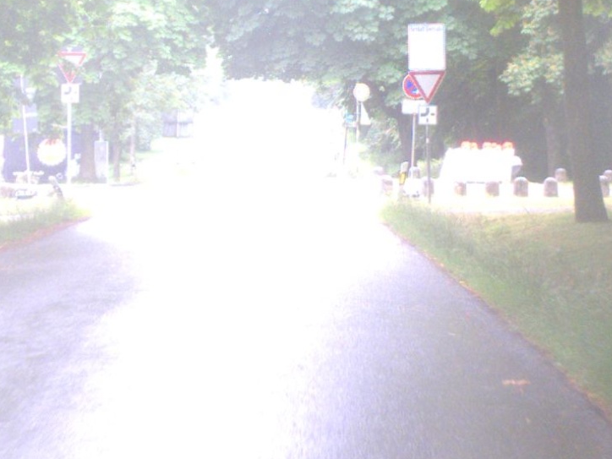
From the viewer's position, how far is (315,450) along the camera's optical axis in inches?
541

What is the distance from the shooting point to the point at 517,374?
18.2 meters

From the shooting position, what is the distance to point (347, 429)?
1495 centimetres

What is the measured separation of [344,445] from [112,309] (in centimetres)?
972

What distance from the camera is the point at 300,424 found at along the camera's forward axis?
15.1 meters

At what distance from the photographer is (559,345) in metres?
20.7

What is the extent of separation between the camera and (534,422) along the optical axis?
16.9 metres

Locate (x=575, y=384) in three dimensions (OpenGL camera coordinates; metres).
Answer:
(1.64, -0.93, -17.62)

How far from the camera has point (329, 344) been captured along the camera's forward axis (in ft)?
65.2

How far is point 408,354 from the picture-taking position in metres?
19.4

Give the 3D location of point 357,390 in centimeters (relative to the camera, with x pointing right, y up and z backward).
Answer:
(30, -94, -1695)

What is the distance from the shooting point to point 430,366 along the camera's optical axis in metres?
18.6

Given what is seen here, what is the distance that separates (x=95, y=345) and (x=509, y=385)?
3.41 m

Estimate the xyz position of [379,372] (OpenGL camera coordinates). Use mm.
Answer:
(451, -872, -17866)
